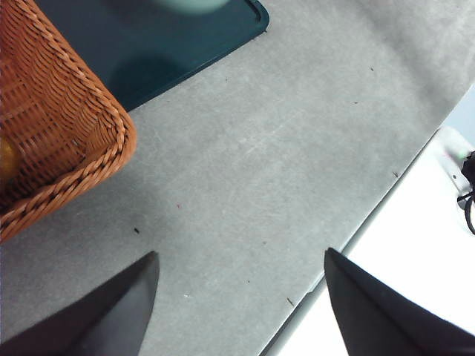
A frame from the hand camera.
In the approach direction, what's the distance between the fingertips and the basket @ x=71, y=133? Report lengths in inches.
Approx. 7.3 in.
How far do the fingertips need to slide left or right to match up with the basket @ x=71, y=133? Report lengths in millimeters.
Approximately 150 mm to the left.
